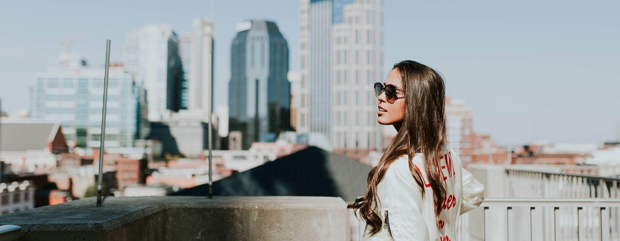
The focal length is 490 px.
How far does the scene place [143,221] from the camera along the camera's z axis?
8.91 feet

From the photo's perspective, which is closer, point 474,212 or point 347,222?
point 347,222

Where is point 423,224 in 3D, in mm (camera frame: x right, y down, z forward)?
(342, 313, 1457)

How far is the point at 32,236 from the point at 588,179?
5.86m

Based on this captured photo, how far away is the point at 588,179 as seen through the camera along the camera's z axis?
584 centimetres

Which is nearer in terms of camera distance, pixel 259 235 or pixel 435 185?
pixel 435 185

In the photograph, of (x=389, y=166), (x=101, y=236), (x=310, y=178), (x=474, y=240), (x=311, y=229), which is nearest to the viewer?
(x=389, y=166)

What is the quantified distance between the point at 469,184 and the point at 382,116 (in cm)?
51

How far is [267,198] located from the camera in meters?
3.17

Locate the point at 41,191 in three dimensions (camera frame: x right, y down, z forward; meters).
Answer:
(-43.35, 11.48, 78.31)

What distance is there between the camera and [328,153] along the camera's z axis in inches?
472

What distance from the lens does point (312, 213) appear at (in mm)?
2914

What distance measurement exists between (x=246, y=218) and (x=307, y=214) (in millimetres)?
373

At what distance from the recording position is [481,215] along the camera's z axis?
528cm

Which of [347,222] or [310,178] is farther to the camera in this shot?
[310,178]

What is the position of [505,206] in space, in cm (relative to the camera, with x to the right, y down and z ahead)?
(128, 56, 318)

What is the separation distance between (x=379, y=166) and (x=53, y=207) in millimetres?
2246

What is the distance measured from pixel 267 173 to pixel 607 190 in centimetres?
580

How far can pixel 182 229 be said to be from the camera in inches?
118

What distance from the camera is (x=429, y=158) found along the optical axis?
5.09 ft

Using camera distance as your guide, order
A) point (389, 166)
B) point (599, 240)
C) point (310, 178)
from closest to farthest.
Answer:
1. point (389, 166)
2. point (599, 240)
3. point (310, 178)

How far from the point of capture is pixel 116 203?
301 cm

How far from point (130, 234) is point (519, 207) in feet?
7.99
